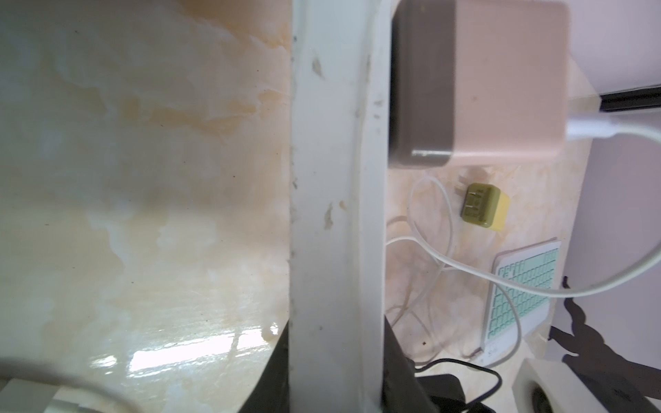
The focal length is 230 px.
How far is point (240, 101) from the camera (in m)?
0.125
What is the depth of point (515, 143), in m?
0.062
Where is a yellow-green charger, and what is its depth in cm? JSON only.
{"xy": [483, 205], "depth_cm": 23.8}
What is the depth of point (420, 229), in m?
0.222
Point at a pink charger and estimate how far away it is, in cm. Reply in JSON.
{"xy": [501, 78], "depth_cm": 6.0}
